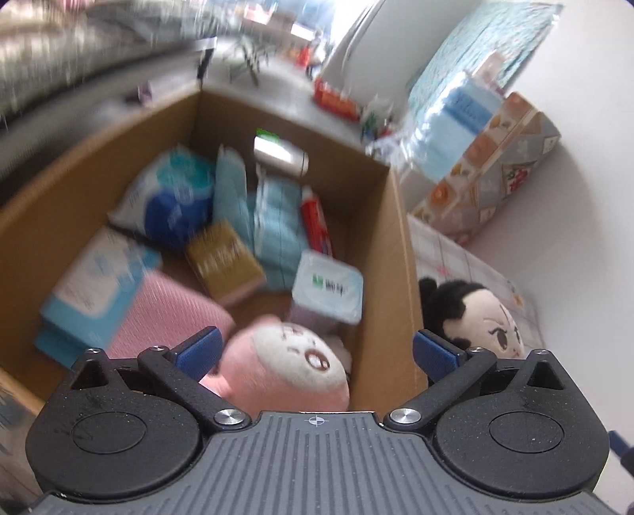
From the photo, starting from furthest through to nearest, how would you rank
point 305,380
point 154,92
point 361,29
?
1. point 361,29
2. point 154,92
3. point 305,380

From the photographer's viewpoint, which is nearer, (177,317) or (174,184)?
(177,317)

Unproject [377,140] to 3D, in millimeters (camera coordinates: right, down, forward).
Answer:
(420, -856, 1953)

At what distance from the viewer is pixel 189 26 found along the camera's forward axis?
625mm

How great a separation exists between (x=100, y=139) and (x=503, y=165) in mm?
810

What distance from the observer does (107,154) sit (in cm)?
18.4

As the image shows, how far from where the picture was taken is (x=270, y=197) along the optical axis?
351mm

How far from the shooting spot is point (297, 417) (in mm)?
61

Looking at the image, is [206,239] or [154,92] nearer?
[206,239]

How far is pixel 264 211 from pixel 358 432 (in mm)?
297

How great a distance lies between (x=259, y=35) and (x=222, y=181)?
7.487ft

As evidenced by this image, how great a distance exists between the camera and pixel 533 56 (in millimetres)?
743

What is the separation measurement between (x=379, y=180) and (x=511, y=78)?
1102 millimetres

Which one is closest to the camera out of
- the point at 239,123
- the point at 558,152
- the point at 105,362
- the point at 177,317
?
the point at 105,362

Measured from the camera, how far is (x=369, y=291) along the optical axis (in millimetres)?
265

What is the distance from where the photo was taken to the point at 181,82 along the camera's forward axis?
1.367 meters

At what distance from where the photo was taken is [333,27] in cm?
264.8

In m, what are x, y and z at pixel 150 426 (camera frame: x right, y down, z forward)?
(-0.037, 0.037, 0.051)

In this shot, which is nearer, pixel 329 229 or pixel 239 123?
pixel 239 123

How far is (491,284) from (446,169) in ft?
1.729

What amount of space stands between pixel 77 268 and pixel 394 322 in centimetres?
26.0

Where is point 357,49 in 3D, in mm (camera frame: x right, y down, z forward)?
(308, -1663, 1889)

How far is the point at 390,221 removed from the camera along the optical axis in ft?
0.943
